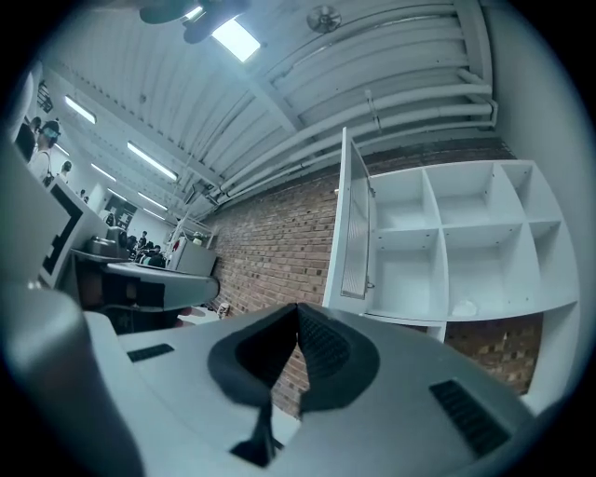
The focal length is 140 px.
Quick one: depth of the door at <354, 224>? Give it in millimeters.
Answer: 371 millimeters
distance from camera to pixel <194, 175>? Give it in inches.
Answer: 98.6 inches
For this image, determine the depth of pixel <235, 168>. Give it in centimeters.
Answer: 215.0 centimeters
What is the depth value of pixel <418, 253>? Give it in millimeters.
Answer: 545 millimeters
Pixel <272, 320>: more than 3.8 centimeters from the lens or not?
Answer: yes
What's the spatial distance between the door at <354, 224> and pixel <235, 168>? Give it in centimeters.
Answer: 243.8 centimeters
